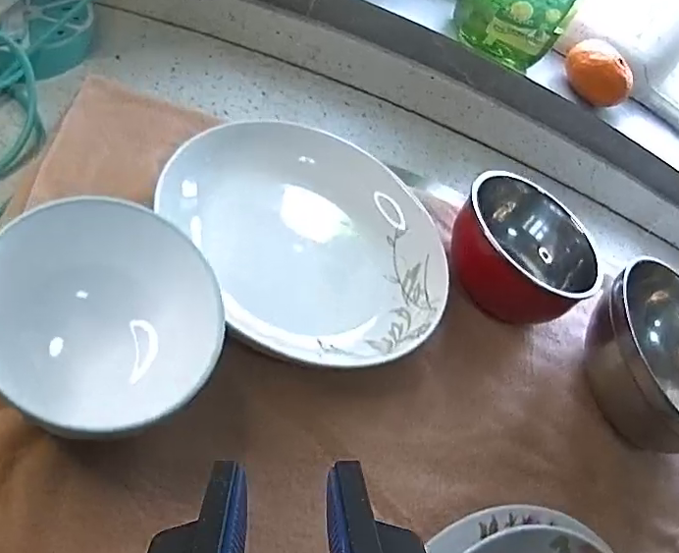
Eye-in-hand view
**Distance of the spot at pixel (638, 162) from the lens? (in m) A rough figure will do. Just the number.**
0.61

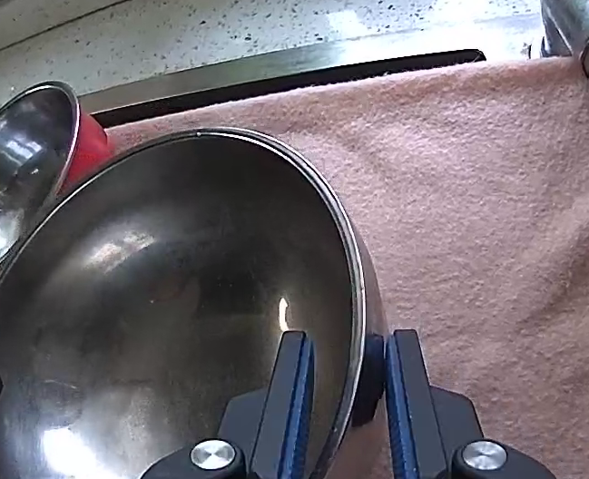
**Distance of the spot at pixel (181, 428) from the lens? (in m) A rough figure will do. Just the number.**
0.17

